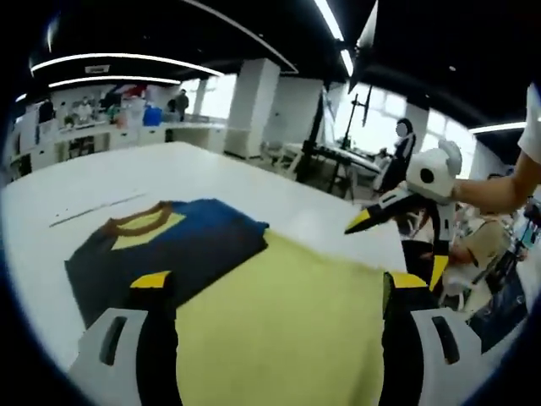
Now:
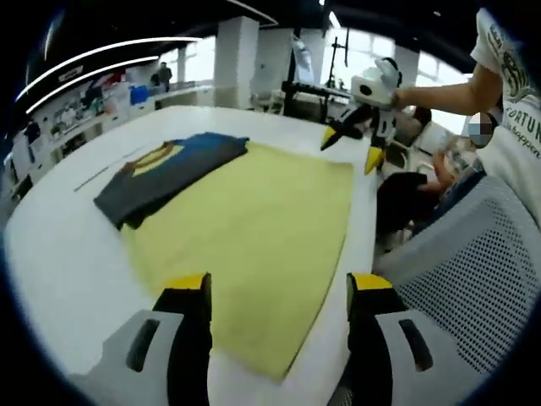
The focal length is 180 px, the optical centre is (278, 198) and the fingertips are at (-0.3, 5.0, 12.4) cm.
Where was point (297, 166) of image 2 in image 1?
[329, 277]
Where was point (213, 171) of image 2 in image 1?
[220, 278]
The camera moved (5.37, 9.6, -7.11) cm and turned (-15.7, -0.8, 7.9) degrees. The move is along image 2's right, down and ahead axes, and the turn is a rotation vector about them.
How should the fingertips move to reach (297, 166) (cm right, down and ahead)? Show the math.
Match in image 1: (329, 277)
Lens distortion: too large to triangulate
Estimated depth: about 33.1 cm
Right of the camera = (x - centre x) * depth / focal length = (297 - 278) * 33.1 / 180 = 3.5 cm
Down from the camera = (y - centre y) * depth / focal length = (166 - 198) * 33.1 / 180 = -5.9 cm
Offset = (right, down, depth) - fingertips = (3.5, -5.9, 33.1) - (-0.3, 5.0, 12.4) = (3.8, -10.9, 20.7) cm
Between the fingers? no
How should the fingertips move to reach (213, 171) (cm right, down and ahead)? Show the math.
Match in image 1: (220, 278)
Lens distortion: too large to triangulate
Estimated depth: about 29.3 cm
Right of the camera: about -11.2 cm
Down from the camera: about -4.7 cm
Offset = (right, down, depth) - fingertips = (-11.2, -4.7, 29.3) - (-0.3, 5.0, 12.4) = (-10.9, -9.7, 16.9) cm
Between the fingers? no
